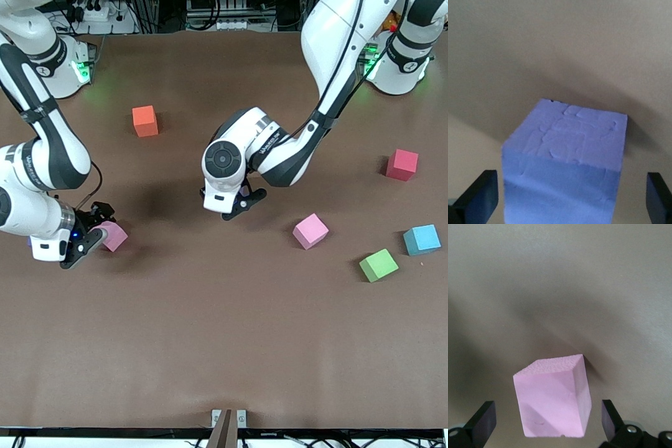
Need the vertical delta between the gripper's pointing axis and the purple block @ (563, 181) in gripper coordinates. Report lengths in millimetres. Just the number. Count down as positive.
-21
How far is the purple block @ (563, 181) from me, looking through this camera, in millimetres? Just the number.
123
